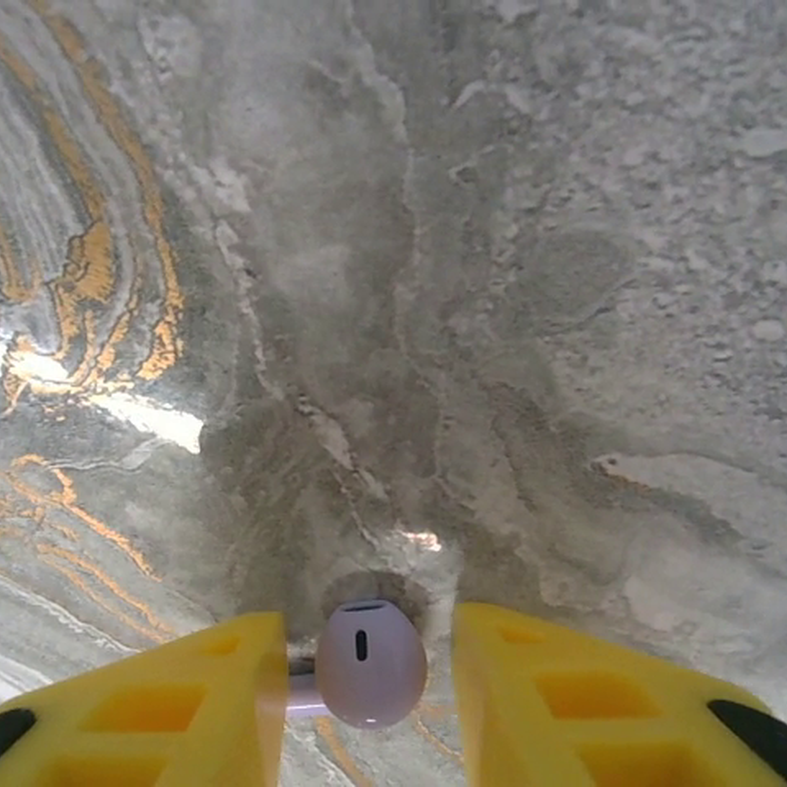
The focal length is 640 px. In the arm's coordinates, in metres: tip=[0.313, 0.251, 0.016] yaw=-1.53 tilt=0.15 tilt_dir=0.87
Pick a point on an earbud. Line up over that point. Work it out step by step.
Earbud: at (371, 664)
Where the gripper would land: (368, 636)
Offset right in the image ≈ 0.001 m
Offset up in the image ≈ 0.001 m
Image right, in the arm's axes = (cos(yaw), sin(yaw)) = (cos(-1.53), sin(-1.53)) = (0.041, -0.999)
Image up, in the arm's axes = (-sin(yaw), cos(yaw)) = (0.999, 0.041)
Move = offset right × image right + offset up × image up = 0.001 × (0.041, -0.999) + 0.001 × (0.999, 0.041) = (0.001, -0.001) m
Target = tip + move = (0.313, 0.251) + (0.001, -0.001) = (0.314, 0.250) m
Length of the move = √(0.001² + (-0.001)²) = 0.001 m
Already lined up (within 0.02 m)? 0.001 < 0.02, so yes
